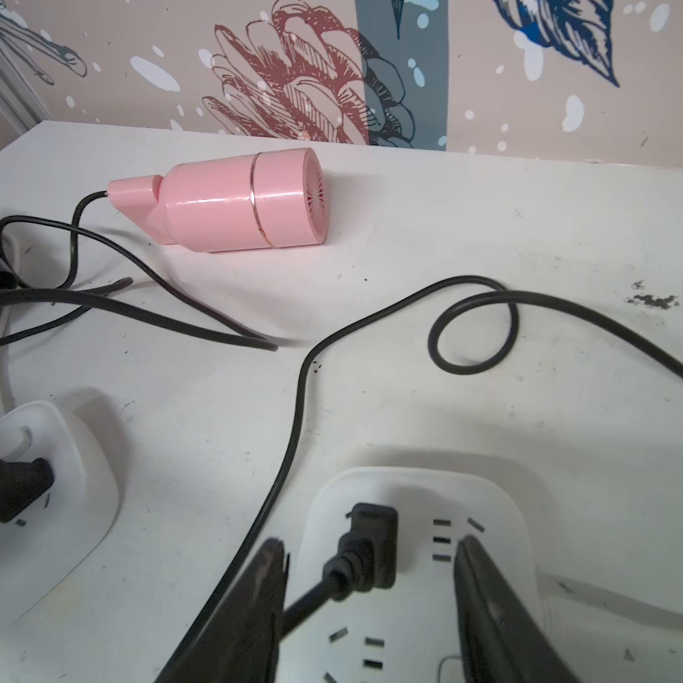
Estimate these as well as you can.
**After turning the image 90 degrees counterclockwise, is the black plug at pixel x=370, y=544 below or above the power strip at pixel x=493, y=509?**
below

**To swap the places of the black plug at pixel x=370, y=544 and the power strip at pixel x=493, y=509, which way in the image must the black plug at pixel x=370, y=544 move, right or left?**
right

